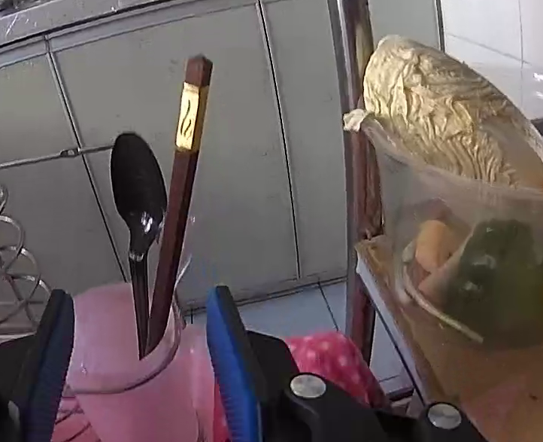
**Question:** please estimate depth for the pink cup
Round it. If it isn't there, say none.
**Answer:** 8 inches

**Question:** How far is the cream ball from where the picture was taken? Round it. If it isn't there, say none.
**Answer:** none

